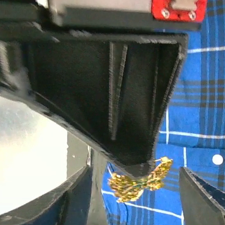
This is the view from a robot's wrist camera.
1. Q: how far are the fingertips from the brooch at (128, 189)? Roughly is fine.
1 cm
